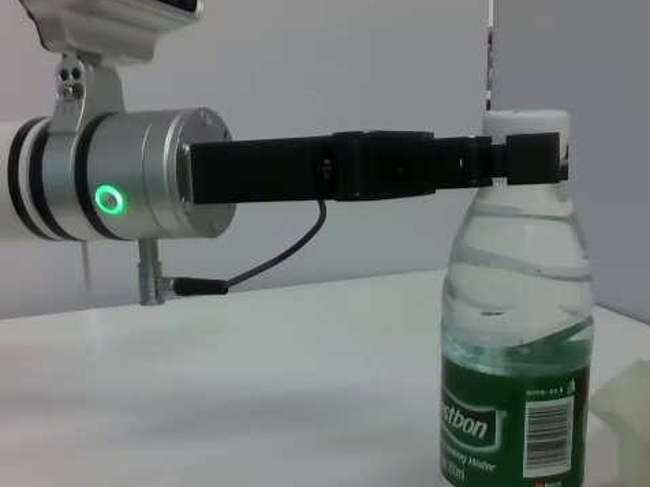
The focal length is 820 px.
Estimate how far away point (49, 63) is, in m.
0.69
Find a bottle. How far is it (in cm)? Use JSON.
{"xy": [516, 295], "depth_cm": 30.1}
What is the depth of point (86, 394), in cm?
53.3
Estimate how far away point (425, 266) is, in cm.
85.8
